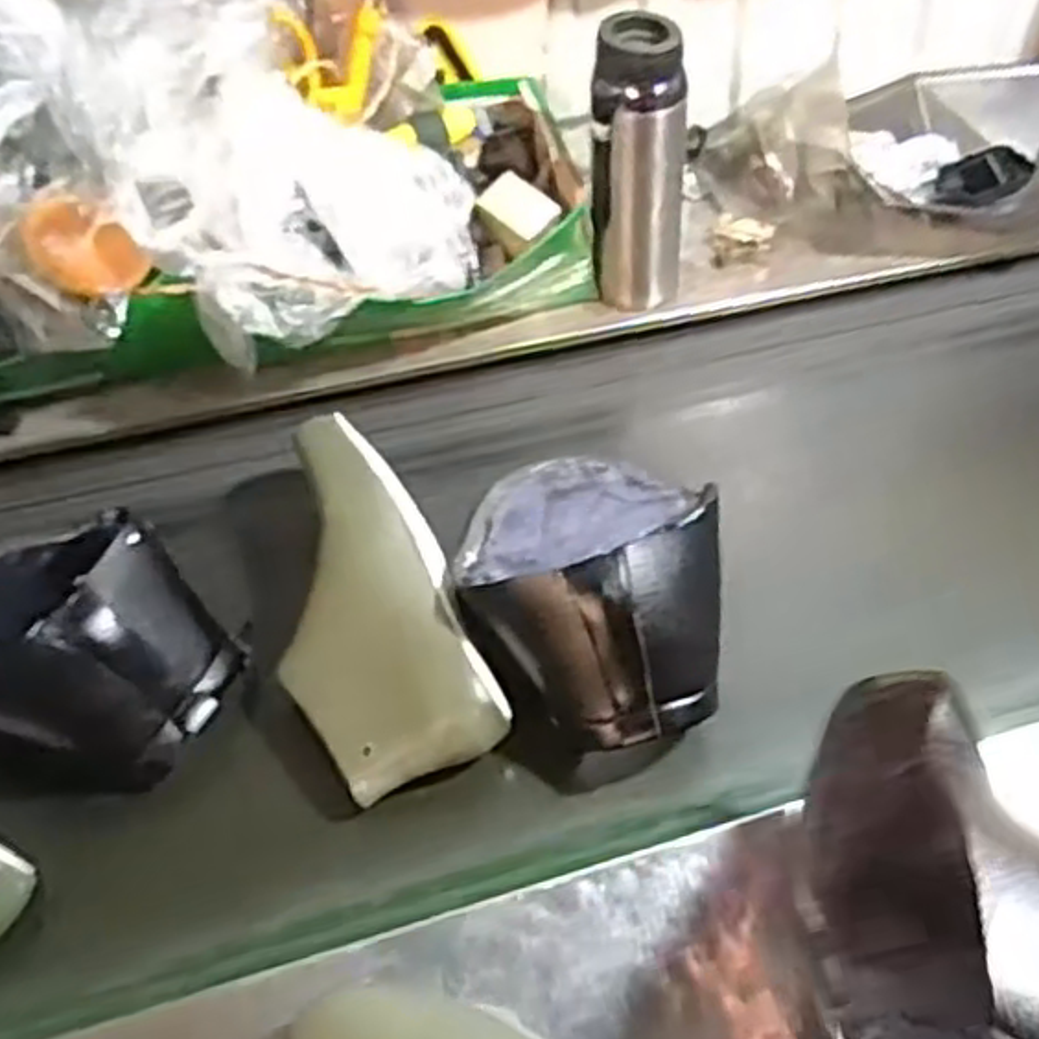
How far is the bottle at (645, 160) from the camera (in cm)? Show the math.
Edges: (637, 11), (643, 311)
Actual size ~ 25.1 cm
Size in the image = sqrt((643 - 637)**2 + (311 - 11)**2) = 300 px
Focal length ~ 1090 px
Distance = focal length * actual size / size in the image = 1090 * 25.1 / 300 = 91.2 cm
